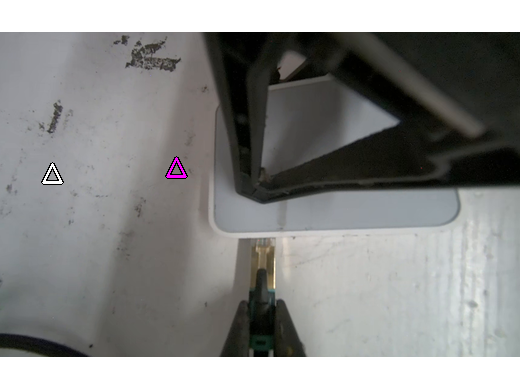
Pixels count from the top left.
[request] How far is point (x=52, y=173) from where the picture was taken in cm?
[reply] 15.5 cm.
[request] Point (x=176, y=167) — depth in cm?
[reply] 13.1 cm.
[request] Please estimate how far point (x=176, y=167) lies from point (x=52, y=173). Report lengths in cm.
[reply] 10.7 cm.
